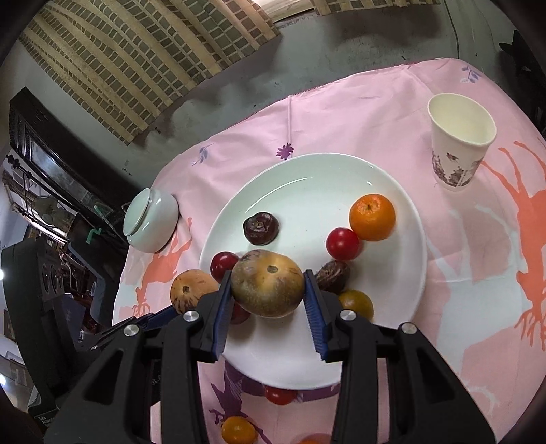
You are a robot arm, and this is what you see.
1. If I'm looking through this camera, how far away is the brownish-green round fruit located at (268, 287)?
99 mm
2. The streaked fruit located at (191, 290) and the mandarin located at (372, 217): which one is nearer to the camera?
the streaked fruit
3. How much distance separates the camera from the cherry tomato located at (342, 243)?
180 mm
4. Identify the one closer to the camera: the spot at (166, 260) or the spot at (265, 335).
the spot at (265, 335)
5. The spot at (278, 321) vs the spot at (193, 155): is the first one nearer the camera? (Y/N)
Y
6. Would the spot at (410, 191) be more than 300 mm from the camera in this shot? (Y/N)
N
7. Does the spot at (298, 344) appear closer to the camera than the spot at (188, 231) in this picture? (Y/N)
Y
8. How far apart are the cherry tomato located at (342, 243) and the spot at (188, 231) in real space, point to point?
278 mm
